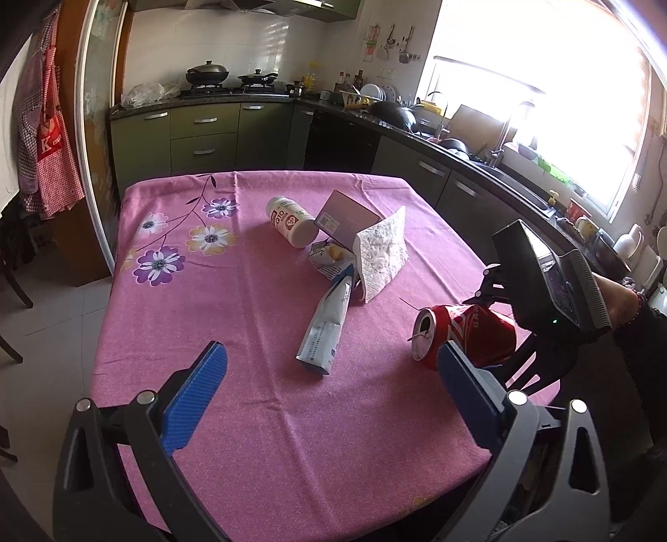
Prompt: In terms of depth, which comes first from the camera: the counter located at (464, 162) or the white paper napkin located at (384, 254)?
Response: The white paper napkin

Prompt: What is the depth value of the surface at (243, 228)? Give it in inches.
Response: 14.1 in

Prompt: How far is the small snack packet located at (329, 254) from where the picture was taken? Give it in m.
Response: 0.293 m

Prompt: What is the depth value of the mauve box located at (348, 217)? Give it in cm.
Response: 30.3 cm

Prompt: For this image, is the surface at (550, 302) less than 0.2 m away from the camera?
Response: Yes

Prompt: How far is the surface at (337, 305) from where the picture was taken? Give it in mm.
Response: 252 mm

